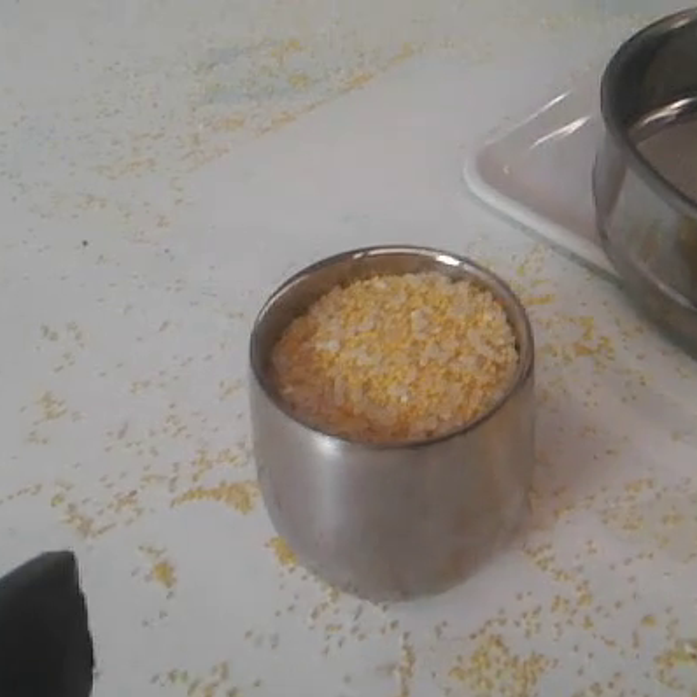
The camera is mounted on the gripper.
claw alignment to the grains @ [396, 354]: left by 0.5 cm / up by 0.6 cm
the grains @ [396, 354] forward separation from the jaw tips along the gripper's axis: 9.4 cm
